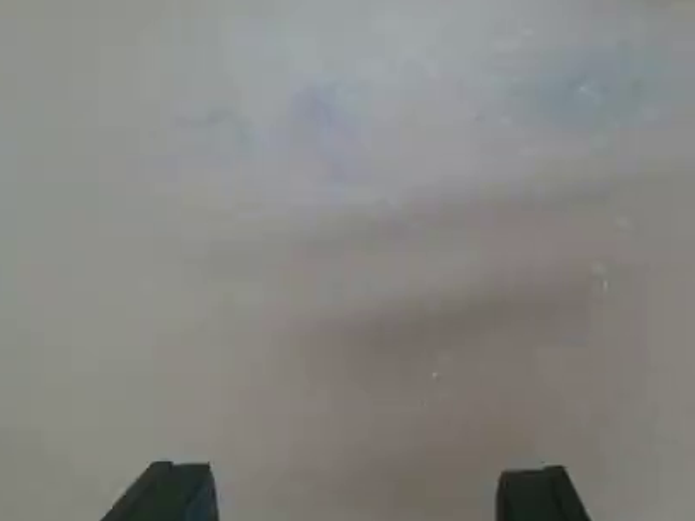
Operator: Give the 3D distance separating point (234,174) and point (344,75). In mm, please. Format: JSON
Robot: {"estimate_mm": 116}
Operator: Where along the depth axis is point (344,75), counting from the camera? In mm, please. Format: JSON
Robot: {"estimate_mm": 506}
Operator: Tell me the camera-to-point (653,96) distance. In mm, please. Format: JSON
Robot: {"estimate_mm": 488}
